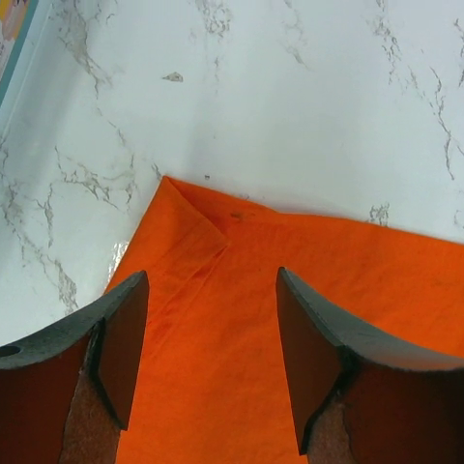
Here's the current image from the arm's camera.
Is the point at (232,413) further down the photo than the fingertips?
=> yes
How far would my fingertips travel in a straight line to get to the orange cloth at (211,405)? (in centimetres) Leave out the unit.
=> 12.3
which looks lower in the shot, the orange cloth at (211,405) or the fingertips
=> the orange cloth at (211,405)
